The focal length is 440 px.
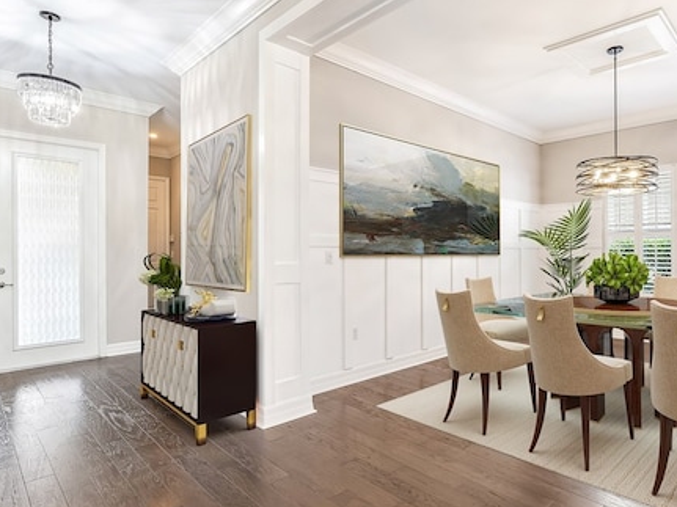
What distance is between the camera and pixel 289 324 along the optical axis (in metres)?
3.30

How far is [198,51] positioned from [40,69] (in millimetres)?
1833

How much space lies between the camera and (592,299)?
3.36 meters

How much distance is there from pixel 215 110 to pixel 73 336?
3.17 m

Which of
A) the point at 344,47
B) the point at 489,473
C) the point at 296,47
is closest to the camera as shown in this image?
the point at 489,473

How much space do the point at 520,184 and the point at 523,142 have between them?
64cm

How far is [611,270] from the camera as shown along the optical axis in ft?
10.2

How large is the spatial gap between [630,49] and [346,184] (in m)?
2.75

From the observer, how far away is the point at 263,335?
318 cm

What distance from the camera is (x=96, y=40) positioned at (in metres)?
3.95

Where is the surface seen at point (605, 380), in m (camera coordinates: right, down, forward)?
(1.55, 0.74, 2.40)

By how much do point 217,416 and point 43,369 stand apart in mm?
2931

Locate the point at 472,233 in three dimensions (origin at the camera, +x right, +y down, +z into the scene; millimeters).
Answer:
(1643, -249, 5238)

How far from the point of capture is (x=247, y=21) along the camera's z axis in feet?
11.1

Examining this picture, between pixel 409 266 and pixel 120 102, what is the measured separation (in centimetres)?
384

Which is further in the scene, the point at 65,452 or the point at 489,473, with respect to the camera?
the point at 65,452

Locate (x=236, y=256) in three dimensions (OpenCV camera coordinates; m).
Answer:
(-0.74, 0.02, 3.45)

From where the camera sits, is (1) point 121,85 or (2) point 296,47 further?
(1) point 121,85

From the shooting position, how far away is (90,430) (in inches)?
127

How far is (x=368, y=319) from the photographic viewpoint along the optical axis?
429cm

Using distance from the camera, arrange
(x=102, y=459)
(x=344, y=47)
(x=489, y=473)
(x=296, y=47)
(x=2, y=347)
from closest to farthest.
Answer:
1. (x=489, y=473)
2. (x=102, y=459)
3. (x=296, y=47)
4. (x=344, y=47)
5. (x=2, y=347)

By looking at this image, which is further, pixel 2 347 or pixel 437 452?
pixel 2 347

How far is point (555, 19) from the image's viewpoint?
10.7 ft
